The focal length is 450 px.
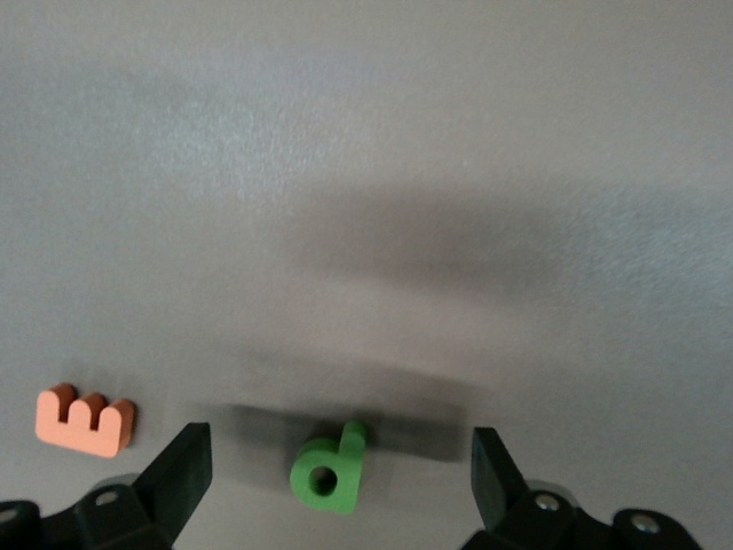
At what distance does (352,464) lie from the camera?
0.490 ft

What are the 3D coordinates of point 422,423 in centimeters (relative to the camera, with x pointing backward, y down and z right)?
(-15.7, 5.1, 1.8)

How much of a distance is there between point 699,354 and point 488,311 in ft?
0.23

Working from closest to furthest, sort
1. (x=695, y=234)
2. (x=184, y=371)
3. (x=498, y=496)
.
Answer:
(x=498, y=496)
(x=695, y=234)
(x=184, y=371)

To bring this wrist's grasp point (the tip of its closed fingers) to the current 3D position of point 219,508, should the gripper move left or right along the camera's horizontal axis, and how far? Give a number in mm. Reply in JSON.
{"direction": "left", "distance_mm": 47}

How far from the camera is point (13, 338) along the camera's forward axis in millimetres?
162

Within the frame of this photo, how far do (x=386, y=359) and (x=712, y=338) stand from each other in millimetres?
108

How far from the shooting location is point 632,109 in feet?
0.44

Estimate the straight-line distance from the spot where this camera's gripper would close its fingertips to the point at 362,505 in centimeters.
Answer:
2.3

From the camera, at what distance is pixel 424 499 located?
162 millimetres

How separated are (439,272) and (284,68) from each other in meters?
0.08

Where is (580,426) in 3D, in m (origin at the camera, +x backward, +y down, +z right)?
(-0.153, 0.051, 0.073)

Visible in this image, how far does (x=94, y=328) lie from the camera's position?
0.16 m

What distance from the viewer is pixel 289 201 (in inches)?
5.73

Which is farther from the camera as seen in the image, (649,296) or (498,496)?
(649,296)

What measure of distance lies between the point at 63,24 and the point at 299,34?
0.248 ft

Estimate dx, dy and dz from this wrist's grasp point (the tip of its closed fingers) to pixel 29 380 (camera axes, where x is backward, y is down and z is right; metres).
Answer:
(0.000, -0.024, -0.117)

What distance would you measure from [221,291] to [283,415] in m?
0.05

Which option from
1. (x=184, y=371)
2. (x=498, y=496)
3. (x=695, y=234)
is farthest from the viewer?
(x=184, y=371)

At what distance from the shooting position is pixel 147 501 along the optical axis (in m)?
0.11

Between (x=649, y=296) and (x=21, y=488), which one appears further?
(x=21, y=488)

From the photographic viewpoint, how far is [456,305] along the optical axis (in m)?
0.15

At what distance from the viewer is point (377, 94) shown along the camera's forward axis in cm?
13.8

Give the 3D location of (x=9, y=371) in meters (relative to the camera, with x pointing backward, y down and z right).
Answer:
(-0.164, 0.034, -0.135)

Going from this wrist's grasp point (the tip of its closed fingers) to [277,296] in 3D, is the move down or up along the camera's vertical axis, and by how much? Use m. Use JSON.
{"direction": "up", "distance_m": 0.057}

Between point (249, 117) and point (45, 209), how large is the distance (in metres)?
0.08
